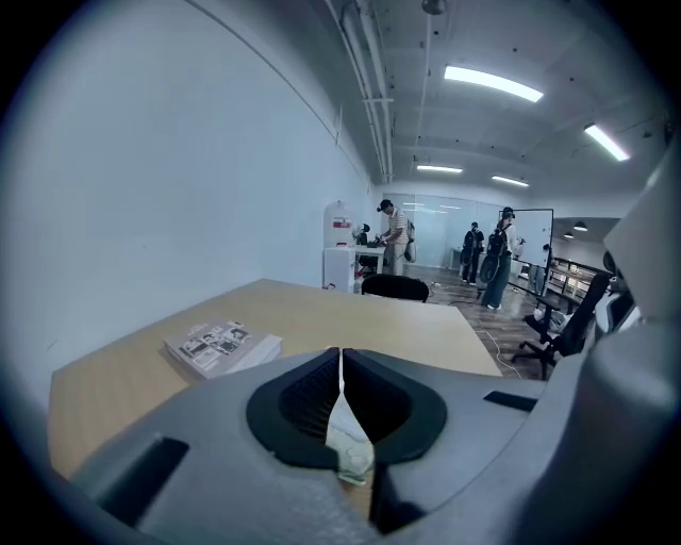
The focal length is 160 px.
In camera coordinates, the spot at pixel (376, 137) has a depth of 240.3 centimetres.
The spot at pixel (380, 269) is at a depth of 233.8 centimetres.
The distance of the spot at pixel (380, 269) from the spot at pixel (434, 217) is about 332.4 centimetres.
Depth-wise, of the spot at pixel (230, 342) and the spot at pixel (276, 250), the nearer is the spot at pixel (230, 342).
The spot at pixel (245, 244) appears at a camera distance of 77.3 centimetres.
The distance from the camera to the spot at pixel (434, 217) is 427.9 centimetres.
The z-distance from the camera to the spot at pixel (278, 314) is 53.5 centimetres.
The vector from the spot at pixel (376, 137) to the spot at pixel (230, 342) has a length of 341.8 centimetres.
